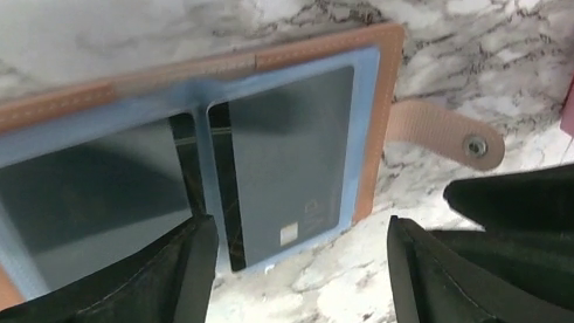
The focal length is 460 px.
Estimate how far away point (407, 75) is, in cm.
19.3
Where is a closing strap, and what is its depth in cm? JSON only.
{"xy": [428, 125], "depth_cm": 19.4}
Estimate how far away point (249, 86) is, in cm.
14.3
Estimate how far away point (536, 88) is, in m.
0.253
